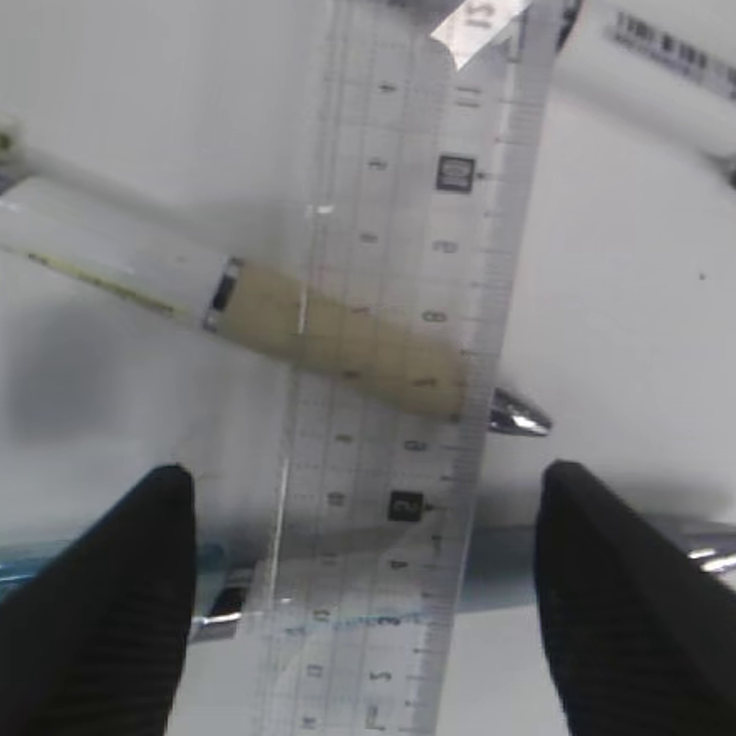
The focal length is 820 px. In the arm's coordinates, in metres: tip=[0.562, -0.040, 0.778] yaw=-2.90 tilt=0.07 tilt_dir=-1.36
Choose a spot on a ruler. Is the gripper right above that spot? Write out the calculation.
Ruler: pixel (435, 98)
Going straight down, the gripper lands at: (365, 511)
Error right in the image ~ 0.009 m
Error up in the image ~ 0.061 m
Image right, in the arm's axes = (cos(yaw), sin(yaw)) = (cos(-2.90), sin(-2.90)) = (-0.971, -0.239)
Image up, in the arm's axes = (-sin(yaw), cos(yaw)) = (0.239, -0.971)
Move = error right * image right + error up * image up = 0.009 * (-0.971, -0.239) + 0.061 * (0.239, -0.971) = (0.006, -0.061) m
New position = tip + move = (0.562, -0.040) + (0.006, -0.061) = (0.568, -0.101) m
Length of the move = sqrt(0.006**2 + (-0.061)**2) = 0.061 m
Lined up (within 0.02 m)? 0.061 >= 0.02, so no
